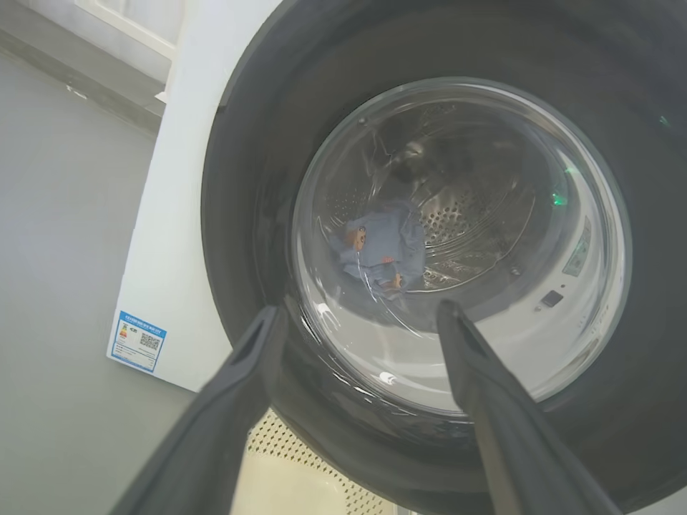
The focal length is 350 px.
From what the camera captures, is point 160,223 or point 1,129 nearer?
point 160,223

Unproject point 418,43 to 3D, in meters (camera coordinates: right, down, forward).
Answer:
(0.063, -0.176, 0.288)

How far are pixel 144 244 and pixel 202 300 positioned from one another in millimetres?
96

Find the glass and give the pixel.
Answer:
(382, 246)

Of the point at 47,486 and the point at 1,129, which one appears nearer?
the point at 47,486

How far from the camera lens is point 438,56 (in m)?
0.29

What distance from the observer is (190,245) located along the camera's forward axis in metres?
0.43

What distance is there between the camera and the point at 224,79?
336 mm

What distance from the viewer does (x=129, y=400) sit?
0.56 m

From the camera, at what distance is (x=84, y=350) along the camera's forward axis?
586mm

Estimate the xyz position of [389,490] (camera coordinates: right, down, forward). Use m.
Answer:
(0.047, 0.234, 0.332)

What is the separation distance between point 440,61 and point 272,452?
592 millimetres

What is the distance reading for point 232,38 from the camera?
320mm

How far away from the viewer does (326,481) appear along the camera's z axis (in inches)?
22.89

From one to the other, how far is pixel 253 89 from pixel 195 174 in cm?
12.1

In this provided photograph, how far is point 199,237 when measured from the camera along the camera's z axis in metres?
0.42

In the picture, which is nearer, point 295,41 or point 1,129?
point 295,41

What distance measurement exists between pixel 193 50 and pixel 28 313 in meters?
0.54
